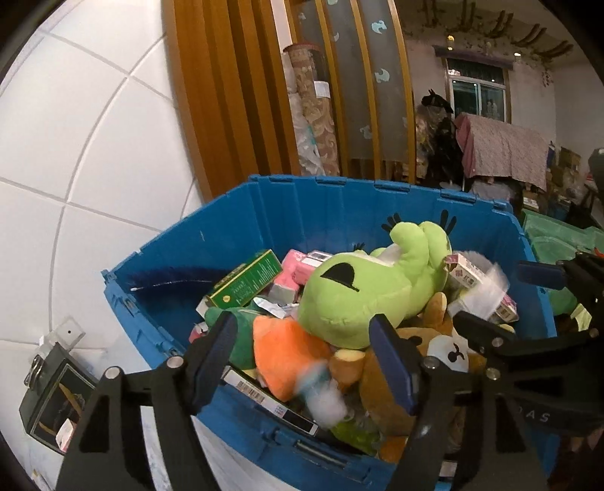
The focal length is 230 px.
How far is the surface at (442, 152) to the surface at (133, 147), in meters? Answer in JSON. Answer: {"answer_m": 3.575}
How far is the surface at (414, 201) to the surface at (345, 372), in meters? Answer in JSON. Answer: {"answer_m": 0.290}
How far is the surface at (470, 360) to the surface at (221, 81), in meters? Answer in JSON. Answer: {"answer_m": 0.876}
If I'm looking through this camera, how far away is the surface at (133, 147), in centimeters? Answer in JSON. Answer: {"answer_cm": 50.7}
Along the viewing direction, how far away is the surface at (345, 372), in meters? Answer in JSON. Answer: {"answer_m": 0.200}
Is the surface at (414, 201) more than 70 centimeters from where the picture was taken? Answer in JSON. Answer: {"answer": false}
